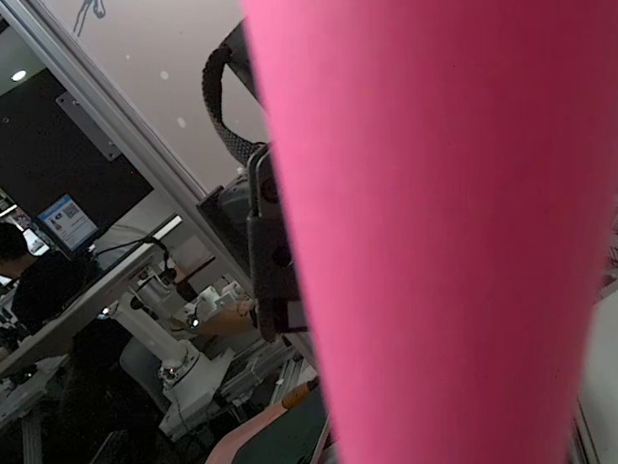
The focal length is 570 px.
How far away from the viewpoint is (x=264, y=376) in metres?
1.418

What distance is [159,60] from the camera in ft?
2.572

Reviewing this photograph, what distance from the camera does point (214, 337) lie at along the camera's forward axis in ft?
5.014

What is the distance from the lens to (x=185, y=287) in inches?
41.28

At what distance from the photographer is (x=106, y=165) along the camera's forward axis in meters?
0.976

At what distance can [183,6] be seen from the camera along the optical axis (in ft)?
2.458

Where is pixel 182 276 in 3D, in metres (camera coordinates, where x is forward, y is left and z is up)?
(1.059, 0.198, -0.060)

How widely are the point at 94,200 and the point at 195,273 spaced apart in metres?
0.190

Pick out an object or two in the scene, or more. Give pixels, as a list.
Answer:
- curved paper (448, 68)

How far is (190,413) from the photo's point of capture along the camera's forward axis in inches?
57.58

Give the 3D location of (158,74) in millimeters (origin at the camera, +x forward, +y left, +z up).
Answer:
(793, 191, 197)

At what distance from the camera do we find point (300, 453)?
969 millimetres
